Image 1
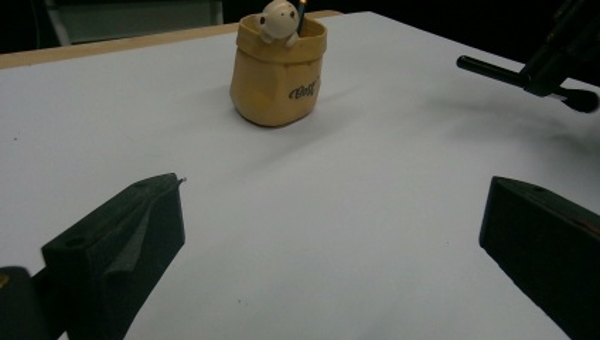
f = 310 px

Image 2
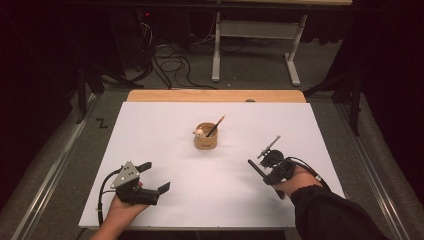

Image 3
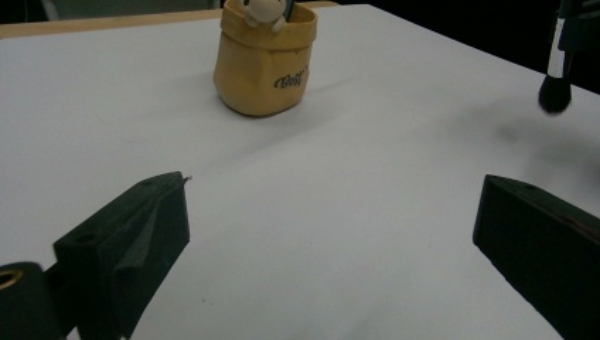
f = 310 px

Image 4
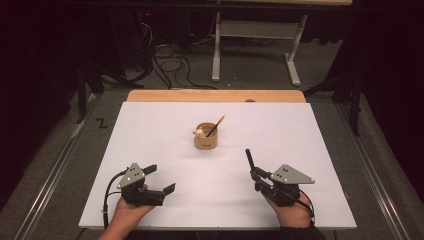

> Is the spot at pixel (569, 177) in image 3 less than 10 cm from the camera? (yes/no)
no
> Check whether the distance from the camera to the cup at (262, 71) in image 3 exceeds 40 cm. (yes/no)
no
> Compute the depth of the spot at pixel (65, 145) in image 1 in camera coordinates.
I'd estimate 23.0 cm.
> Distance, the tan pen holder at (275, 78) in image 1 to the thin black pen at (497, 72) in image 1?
Close to 21.9 cm.
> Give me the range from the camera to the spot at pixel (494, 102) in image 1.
Maybe 37.4 cm.
